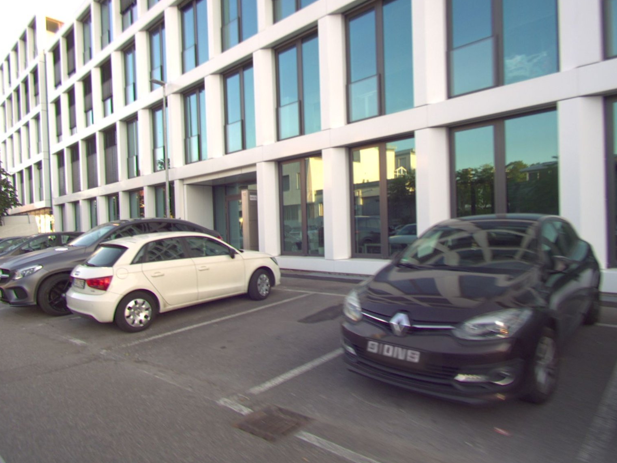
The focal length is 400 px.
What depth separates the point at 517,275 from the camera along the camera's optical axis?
11.9ft

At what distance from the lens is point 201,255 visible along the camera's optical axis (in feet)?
22.5

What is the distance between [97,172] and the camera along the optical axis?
21.4m

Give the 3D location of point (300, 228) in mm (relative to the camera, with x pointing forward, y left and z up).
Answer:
(13393, 269, 108)

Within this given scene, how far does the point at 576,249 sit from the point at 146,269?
5.93 metres

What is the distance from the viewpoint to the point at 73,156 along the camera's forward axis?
25057 mm

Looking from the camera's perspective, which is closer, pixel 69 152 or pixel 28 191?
pixel 69 152

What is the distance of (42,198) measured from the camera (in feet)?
99.6

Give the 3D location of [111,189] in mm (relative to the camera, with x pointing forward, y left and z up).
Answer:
(20257, 10157, 2068)

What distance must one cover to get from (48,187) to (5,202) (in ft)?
33.1

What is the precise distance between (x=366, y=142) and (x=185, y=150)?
880 cm

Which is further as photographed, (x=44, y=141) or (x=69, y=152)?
(x=44, y=141)

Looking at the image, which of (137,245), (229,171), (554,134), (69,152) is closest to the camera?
(137,245)

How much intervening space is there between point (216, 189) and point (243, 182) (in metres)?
2.14

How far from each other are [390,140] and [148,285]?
6625 mm

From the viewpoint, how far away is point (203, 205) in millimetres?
16501

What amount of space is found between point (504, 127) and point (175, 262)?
22.3ft

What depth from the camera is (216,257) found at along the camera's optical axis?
699 centimetres

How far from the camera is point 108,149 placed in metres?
21.0

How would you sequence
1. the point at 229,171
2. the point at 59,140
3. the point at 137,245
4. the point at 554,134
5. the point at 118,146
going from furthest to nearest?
the point at 59,140 > the point at 118,146 > the point at 229,171 > the point at 554,134 > the point at 137,245

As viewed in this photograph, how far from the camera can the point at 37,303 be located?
7070 mm

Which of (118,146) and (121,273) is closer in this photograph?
(121,273)

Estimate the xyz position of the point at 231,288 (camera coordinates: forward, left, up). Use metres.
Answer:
(7.16, 1.38, -0.99)
